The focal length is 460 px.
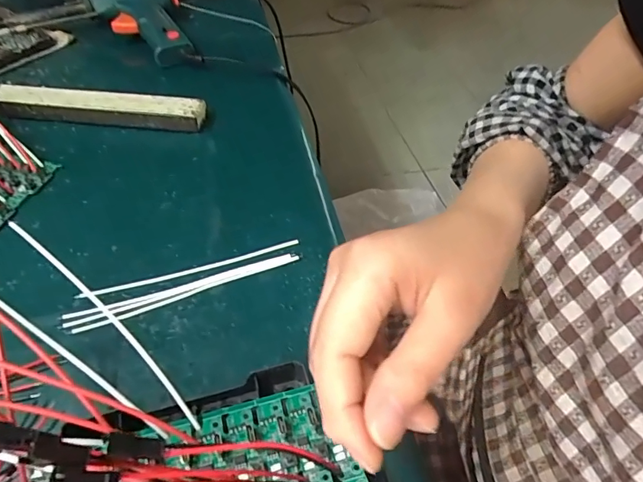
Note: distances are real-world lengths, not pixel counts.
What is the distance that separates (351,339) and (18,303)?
0.226m

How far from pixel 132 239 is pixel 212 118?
0.485 feet

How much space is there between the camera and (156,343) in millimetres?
270

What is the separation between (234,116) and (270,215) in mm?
121

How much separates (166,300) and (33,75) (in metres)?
0.327

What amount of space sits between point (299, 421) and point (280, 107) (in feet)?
0.960

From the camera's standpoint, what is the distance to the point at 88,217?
1.100 ft

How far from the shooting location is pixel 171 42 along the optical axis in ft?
1.547

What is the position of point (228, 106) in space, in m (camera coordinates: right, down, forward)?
(-0.086, -0.125, 0.424)

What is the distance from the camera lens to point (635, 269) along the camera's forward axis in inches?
7.39

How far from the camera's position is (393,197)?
1158 mm

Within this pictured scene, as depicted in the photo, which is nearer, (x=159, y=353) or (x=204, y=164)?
(x=159, y=353)

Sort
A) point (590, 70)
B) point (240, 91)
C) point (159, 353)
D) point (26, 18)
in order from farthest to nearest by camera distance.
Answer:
point (26, 18), point (240, 91), point (590, 70), point (159, 353)

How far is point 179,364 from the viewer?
0.856 ft

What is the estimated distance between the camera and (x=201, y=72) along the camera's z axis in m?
0.466

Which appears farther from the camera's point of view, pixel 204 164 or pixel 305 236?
pixel 204 164

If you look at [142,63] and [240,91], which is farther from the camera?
[142,63]

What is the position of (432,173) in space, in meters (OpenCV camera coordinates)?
(0.350, -0.213, 1.452)

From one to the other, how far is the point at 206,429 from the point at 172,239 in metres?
0.147

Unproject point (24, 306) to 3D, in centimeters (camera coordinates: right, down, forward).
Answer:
(-18.2, 4.0, 28.5)

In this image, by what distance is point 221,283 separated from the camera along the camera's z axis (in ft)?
0.984

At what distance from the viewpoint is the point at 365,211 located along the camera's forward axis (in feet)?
3.714

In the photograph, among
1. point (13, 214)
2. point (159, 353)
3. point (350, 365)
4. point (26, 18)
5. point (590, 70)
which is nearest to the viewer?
point (350, 365)
